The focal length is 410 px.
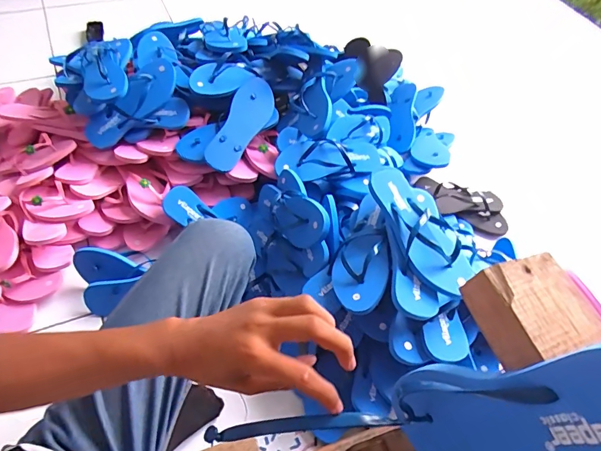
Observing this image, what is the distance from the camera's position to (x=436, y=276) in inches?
24.69

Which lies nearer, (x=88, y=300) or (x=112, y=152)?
(x=88, y=300)

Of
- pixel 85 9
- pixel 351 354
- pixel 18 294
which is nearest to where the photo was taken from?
pixel 351 354

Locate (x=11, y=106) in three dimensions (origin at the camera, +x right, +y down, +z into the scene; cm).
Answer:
(-66.5, -27.4, 90.0)

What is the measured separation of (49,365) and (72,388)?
0.031 metres

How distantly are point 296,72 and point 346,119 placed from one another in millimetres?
163

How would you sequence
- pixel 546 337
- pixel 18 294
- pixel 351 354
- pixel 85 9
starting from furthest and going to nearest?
pixel 85 9 → pixel 18 294 → pixel 351 354 → pixel 546 337

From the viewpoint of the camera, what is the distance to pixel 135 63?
0.938 meters

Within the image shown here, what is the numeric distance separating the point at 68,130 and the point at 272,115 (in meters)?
0.458

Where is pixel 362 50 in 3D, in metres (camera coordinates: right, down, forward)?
(0.157, -0.442, 1.040)

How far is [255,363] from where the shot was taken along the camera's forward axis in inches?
12.23

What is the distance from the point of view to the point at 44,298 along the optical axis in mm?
751

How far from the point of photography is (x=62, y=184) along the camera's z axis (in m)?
0.806

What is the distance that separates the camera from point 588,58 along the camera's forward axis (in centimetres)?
207.3

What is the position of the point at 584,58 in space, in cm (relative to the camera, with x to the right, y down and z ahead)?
(138.9, -81.8, 207.3)

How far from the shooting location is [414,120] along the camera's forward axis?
113.1 cm

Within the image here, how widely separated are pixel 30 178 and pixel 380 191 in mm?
696

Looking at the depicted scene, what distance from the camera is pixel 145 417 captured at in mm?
460

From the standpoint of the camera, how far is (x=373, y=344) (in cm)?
70.5

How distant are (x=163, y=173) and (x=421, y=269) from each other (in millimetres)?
573

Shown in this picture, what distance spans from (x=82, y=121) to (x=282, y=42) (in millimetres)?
489

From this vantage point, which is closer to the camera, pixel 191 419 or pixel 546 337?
pixel 546 337

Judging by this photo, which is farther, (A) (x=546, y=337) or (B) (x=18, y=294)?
(B) (x=18, y=294)
